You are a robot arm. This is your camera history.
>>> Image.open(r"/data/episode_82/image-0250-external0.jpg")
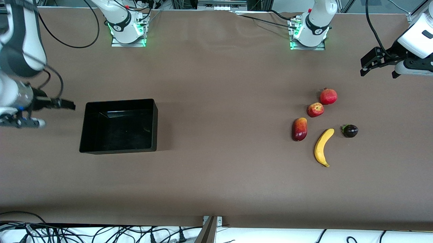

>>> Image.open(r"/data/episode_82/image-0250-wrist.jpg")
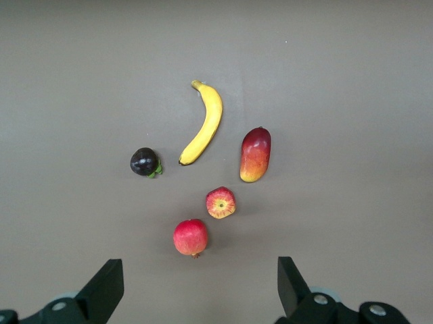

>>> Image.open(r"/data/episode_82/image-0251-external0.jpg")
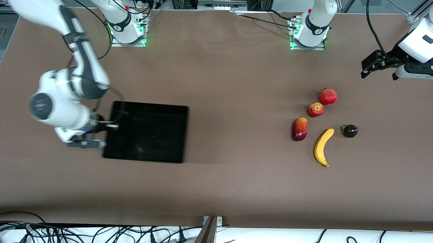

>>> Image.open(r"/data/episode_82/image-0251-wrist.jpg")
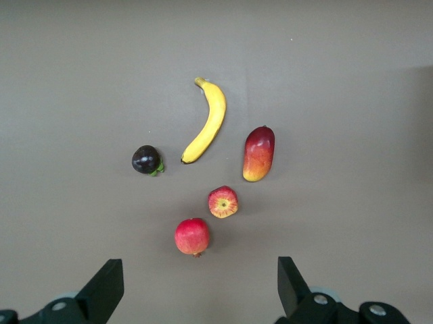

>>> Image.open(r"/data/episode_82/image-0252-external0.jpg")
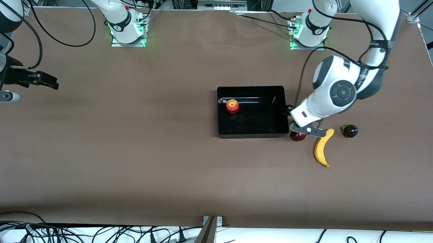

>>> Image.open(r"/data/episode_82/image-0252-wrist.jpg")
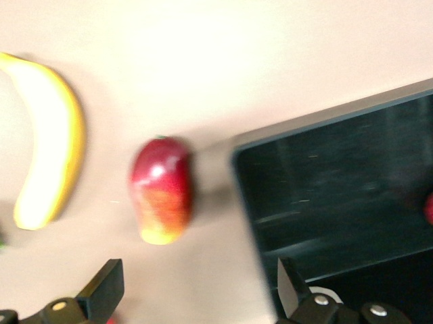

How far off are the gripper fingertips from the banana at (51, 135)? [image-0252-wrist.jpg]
21.8 centimetres
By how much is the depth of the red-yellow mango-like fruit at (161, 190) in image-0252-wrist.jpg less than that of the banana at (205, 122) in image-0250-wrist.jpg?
31.3 centimetres
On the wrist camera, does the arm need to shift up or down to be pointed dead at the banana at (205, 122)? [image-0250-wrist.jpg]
up
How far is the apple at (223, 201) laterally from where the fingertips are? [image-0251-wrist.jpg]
1.9 centimetres to the right
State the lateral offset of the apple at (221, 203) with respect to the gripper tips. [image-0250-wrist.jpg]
1.6 centimetres to the right
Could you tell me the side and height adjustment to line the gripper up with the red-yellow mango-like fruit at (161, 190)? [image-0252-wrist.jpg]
4.6 centimetres to the left, 2.9 centimetres up
